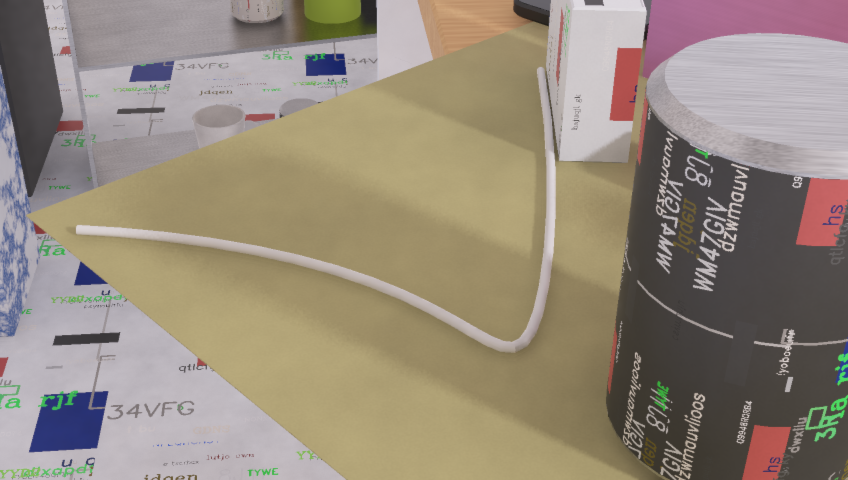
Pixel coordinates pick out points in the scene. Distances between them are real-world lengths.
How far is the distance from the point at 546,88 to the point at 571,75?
7.4cm

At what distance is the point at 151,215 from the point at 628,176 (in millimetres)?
190

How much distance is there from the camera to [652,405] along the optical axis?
30.3cm

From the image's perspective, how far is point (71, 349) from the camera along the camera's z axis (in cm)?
143.9

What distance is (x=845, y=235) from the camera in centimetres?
25.6

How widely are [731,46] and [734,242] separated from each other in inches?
2.41

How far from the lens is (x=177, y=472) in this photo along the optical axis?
125.9 centimetres

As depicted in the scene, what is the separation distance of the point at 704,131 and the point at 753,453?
90 mm

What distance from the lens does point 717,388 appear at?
28.6 centimetres

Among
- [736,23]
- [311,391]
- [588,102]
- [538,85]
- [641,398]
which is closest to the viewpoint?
[641,398]

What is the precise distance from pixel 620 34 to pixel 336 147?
0.415ft

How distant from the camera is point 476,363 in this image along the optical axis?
0.36 m

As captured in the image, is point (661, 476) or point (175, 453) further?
point (175, 453)

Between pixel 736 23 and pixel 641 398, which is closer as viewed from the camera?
pixel 641 398

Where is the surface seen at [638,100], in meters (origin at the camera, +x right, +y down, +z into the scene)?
(0.098, -0.064, 0.518)

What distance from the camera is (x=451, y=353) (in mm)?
362

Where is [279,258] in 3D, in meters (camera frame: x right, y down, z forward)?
(-0.052, 0.007, 0.403)

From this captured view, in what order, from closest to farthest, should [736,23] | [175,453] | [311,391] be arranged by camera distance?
[311,391], [736,23], [175,453]

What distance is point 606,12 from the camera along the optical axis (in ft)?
1.42

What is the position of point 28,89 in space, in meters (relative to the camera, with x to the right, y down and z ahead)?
(-0.614, -0.234, 1.754)

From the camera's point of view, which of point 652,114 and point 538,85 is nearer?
point 652,114

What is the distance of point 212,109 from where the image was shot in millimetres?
1780

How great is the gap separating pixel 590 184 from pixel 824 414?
0.18m
